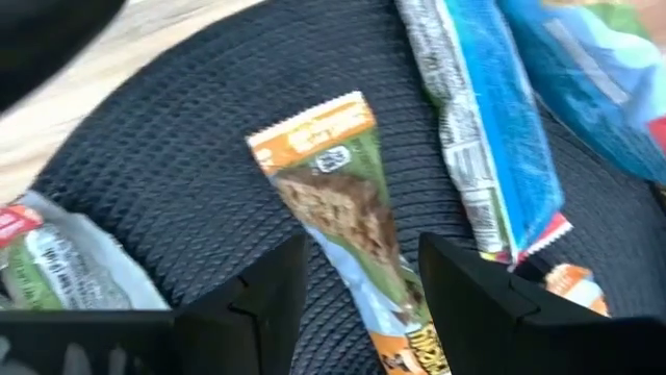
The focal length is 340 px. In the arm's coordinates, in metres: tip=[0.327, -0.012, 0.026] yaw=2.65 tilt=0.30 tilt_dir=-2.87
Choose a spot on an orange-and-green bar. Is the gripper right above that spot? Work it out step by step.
Orange-and-green bar: at (338, 198)
Where the gripper would land: (349, 231)
Offset right in the image ~ -0.004 m
Offset up in the image ~ 0.014 m
Image right, in the arm's axes = (cos(yaw), sin(yaw)) = (cos(2.65), sin(2.65)) = (-0.882, 0.472)
Image up, in the arm's axes = (-sin(yaw), cos(yaw)) = (-0.472, -0.882)
Move = offset right * image right + offset up * image up = -0.004 * (-0.882, 0.472) + 0.014 * (-0.472, -0.882) = (-0.003, -0.014) m
Goal = tip + move = (0.327, -0.012) + (-0.003, -0.014) = (0.324, -0.026) m
Distance to move = sqrt((-0.003)**2 + (-0.014)**2) = 0.014 m
Lined up (within 0.02 m)? 0.014 < 0.02, so yes
